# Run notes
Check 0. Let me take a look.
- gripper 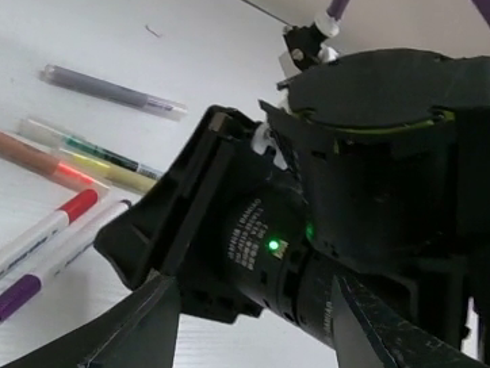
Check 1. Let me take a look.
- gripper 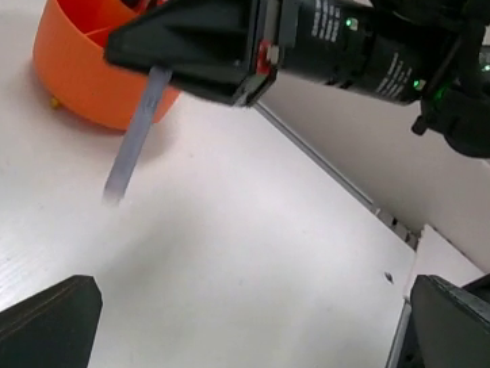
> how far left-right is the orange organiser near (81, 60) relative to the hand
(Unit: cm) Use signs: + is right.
-16.3
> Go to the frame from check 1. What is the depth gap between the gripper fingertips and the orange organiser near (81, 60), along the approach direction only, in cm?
32.8
